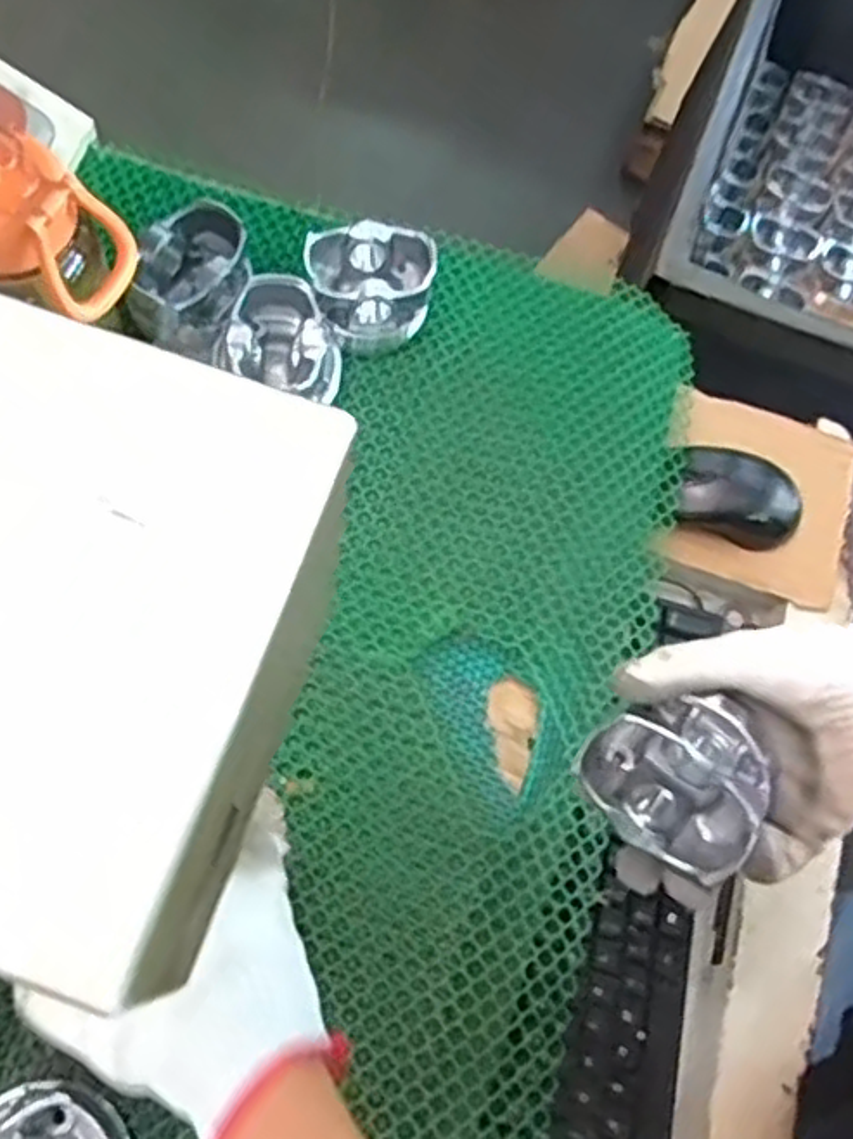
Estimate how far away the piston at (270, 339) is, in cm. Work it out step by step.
Edges: (217, 340), (341, 384)
True size ~ 8.1 cm
Size in pixels = sqrt((341 - 217)**2 + (384 - 340)**2) = 132 px
Focal length ~ 990 px
Distance from the camera = focal length * true size / size in pixels = 990 * 8.1 / 132 = 60.8 cm
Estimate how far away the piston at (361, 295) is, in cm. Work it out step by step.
Edges: (302, 262), (438, 262)
True size ~ 8.8 cm
Size in pixels = 438 - 302 = 136 px
Distance from the camera = focal length * true size / size in pixels = 990 * 8.8 / 136 = 64.1 cm
